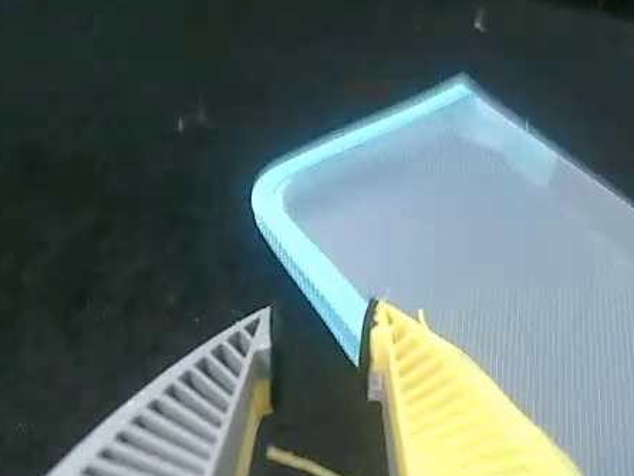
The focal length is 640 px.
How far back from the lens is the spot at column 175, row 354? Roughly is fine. ~0.23 meters
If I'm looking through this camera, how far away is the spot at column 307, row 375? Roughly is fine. ~0.22 meters
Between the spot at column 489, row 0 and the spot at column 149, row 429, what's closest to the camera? the spot at column 149, row 429
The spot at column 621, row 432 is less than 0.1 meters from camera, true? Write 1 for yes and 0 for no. 0
